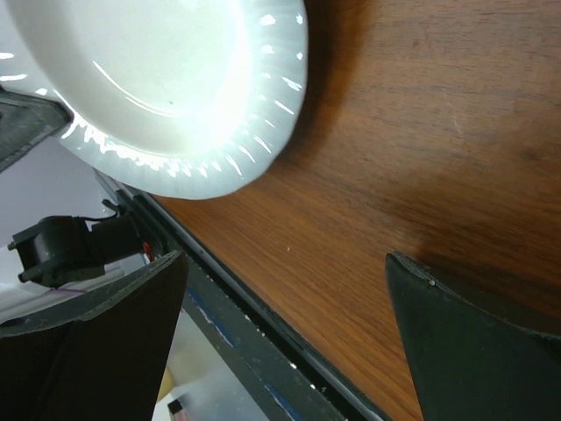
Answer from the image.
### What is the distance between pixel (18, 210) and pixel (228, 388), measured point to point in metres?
Close to 0.557 m.

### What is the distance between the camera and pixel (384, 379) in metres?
Approximately 0.198 m.

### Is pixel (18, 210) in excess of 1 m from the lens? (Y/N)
N.

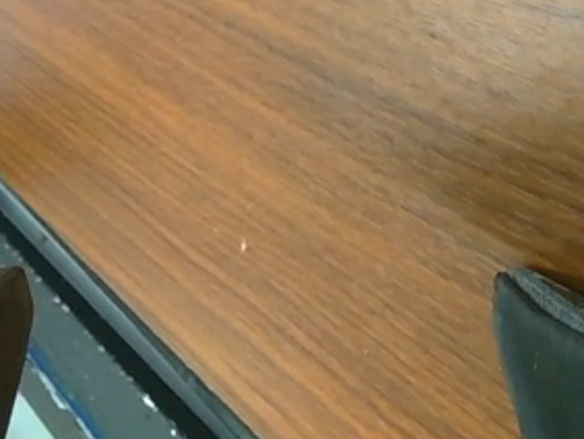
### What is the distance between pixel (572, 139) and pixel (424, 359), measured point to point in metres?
Close to 0.068 m.

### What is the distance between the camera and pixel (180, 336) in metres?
Approximately 0.277 m.

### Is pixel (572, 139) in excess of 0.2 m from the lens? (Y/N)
N.

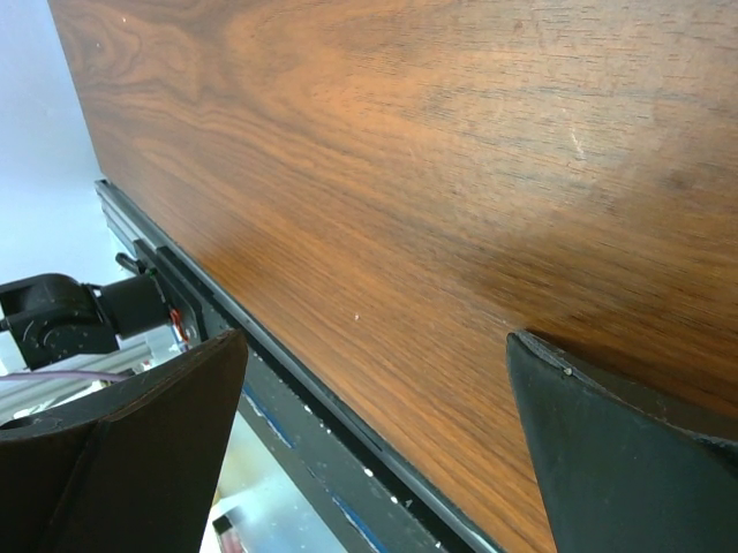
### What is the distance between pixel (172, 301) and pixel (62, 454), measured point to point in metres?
Close to 0.463 m.

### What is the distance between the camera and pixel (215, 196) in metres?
Approximately 0.321 m.

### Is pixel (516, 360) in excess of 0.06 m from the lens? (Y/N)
Y.

